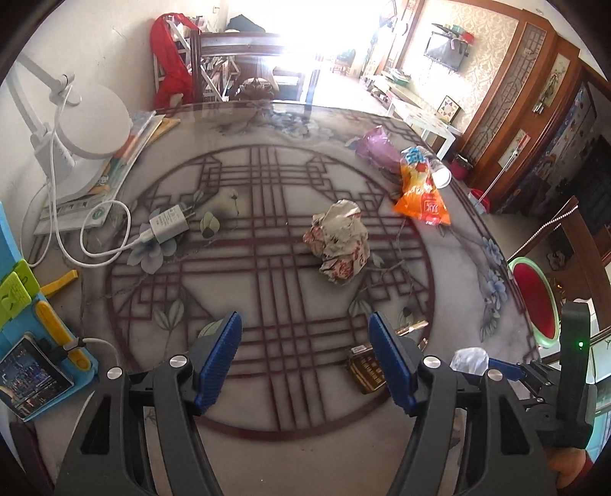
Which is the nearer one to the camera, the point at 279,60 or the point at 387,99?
the point at 279,60

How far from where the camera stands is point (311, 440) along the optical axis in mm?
166

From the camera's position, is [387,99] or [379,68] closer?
[387,99]

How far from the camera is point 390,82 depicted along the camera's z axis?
2683 millimetres

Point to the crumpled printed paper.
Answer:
(338, 242)

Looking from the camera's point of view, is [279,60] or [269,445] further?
[279,60]

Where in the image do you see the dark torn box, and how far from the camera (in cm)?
(365, 368), 19.7 cm

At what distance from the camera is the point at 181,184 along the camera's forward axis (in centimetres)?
30.1

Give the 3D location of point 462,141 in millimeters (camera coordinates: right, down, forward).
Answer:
(1769, -1311, 1981)

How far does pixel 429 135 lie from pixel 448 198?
7.874ft

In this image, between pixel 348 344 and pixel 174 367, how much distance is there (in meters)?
0.19

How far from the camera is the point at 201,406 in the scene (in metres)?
0.06

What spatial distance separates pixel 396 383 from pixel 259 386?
0.15 metres

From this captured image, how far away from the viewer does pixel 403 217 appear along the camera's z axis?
344 mm

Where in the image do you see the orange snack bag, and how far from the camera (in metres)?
(420, 189), 0.324 metres

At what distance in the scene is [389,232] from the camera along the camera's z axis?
0.32 meters

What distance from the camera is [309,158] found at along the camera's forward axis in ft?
1.25

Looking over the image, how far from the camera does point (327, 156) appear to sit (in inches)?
15.60

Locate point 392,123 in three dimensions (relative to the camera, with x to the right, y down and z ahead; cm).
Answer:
(25.7, -39.6, 57.8)

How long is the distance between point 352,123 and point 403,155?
0.23 metres
